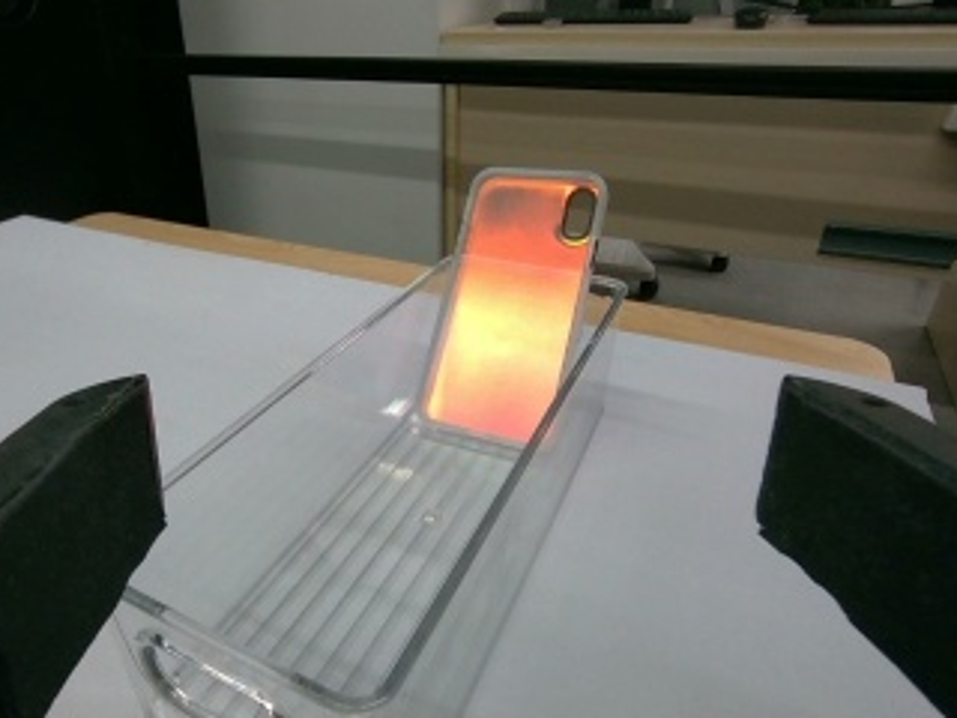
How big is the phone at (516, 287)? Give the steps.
Physical span: about 14.5 cm
Endpoints: (482, 436), (544, 171)
Span in pixels = sqrt((544 - 482)^2 + (436 - 171)^2) = 272 px
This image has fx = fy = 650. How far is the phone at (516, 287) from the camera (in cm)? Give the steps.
Distance = focal length * physical span / span in pixels = 650 * 14.5 / 272 = 34.7 cm
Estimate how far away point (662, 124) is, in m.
1.30
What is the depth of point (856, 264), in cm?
125.6
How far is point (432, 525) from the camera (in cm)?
28.0
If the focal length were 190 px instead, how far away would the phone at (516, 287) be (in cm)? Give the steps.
Distance = focal length * physical span / span in pixels = 190 * 14.5 / 272 = 10.1 cm
